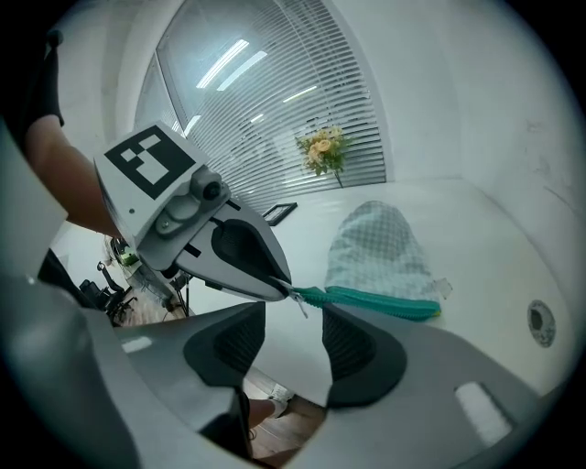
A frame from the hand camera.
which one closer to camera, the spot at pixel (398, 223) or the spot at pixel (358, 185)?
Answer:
the spot at pixel (398, 223)
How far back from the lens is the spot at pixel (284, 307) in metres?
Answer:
about 0.20 m
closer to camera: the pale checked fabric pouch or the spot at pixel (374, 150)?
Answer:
the pale checked fabric pouch
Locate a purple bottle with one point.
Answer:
not in view
